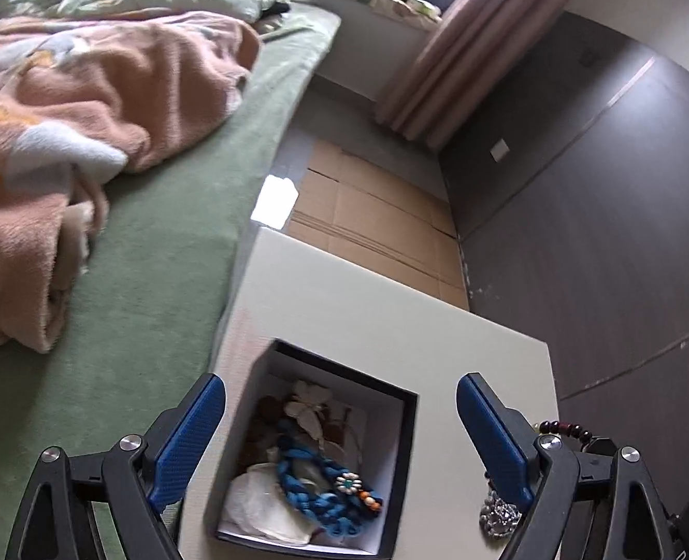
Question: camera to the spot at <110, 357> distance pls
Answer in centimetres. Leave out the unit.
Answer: 16.4

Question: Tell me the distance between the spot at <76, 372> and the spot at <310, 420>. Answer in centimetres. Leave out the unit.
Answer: 15.9

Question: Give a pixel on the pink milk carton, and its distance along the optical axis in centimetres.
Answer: Not found

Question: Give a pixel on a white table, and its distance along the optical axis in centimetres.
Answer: <362, 300>, 29.0 centimetres

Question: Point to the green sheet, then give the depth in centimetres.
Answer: <155, 248>, 21.8 centimetres

